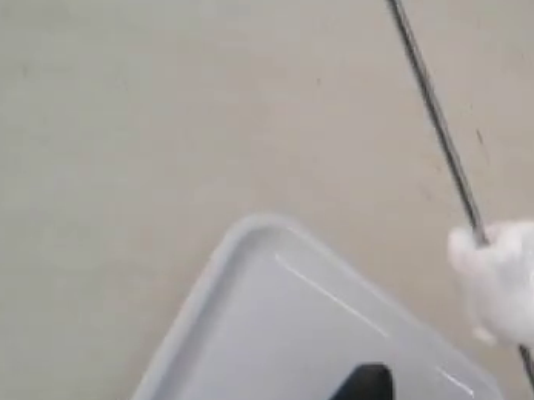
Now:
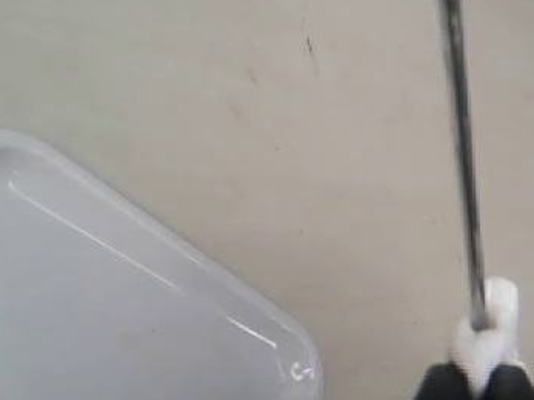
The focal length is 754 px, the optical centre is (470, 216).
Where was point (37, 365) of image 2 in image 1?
[297, 399]
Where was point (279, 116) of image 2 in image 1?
[460, 198]
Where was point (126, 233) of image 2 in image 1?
[354, 294]
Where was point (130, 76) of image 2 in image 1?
[348, 171]
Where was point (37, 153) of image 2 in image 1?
[291, 231]
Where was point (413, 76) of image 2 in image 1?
out of view
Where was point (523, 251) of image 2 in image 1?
out of view
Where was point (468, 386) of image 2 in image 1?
on the gripper
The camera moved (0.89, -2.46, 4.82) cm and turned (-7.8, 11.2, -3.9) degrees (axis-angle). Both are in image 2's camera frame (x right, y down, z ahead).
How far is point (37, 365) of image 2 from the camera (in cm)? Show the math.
In image 1: (297, 399)
Lens distortion: too large to triangulate
Depth ≈ 26.8 cm
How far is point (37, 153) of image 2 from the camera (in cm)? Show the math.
In image 1: (291, 231)
Lens distortion: too large to triangulate
Depth ≈ 28.2 cm
